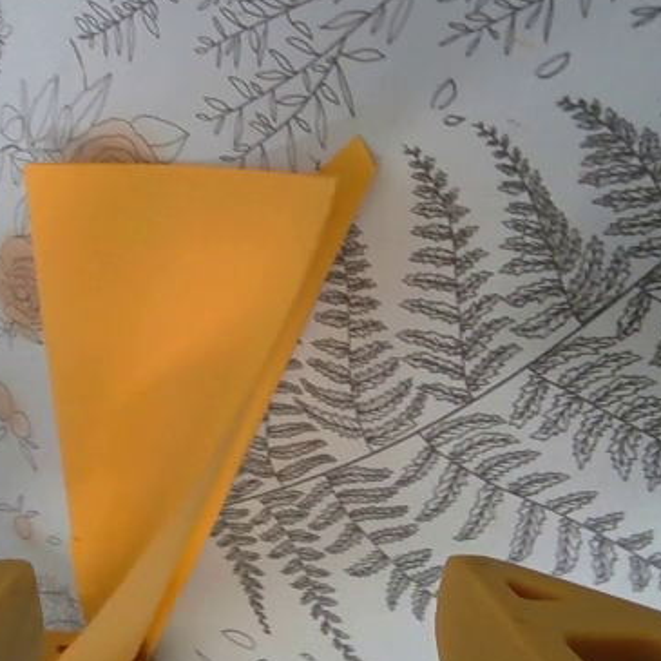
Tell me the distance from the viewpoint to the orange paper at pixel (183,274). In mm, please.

157mm

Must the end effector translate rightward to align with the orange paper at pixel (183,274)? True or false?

false

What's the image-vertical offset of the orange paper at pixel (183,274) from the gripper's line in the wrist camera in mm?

up 15mm

